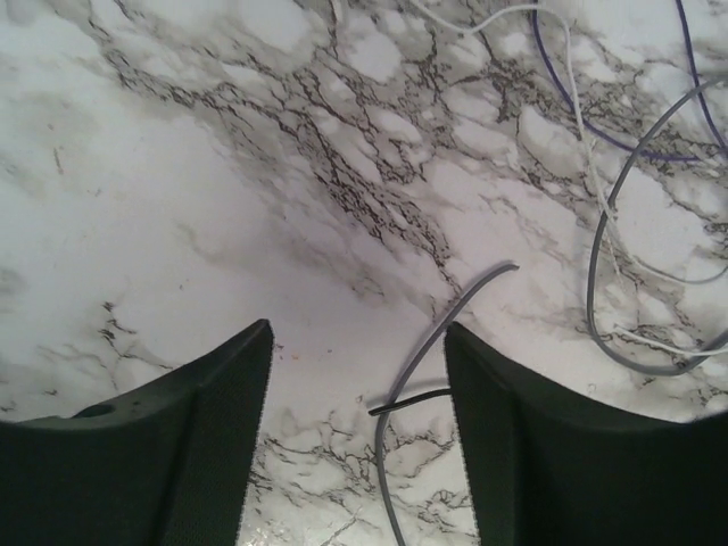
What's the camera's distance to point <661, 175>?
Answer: Roughly 21.9 cm.
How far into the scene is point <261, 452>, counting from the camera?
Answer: Roughly 17.1 cm.
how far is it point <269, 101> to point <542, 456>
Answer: Roughly 15.9 cm.
